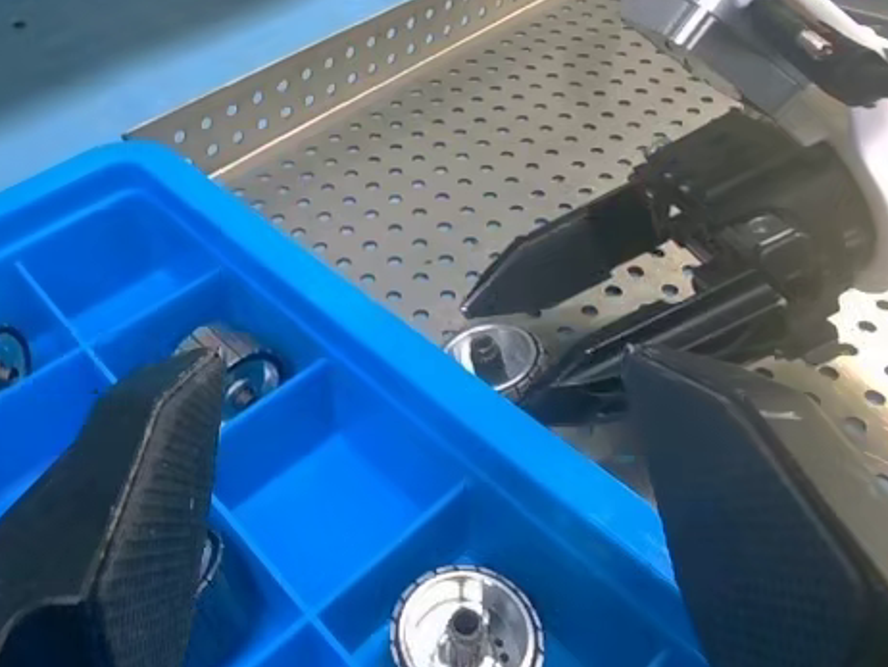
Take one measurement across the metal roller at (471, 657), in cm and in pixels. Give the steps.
Actual size ≈ 3.3 cm
Edge pixels: (393, 657), (542, 657)
Apparent size = 542 - 393 = 149 px
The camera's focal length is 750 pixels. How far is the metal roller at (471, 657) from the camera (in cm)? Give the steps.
Depth = focal length × actual size / apparent size = 750 × 3.3 / 149 = 16.6 cm
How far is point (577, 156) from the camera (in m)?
0.346
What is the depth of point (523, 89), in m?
0.393
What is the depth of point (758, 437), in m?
0.072
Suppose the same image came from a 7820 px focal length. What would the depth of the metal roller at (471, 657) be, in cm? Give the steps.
Depth = focal length × actual size / apparent size = 7820 × 3.3 / 149 = 173.2 cm
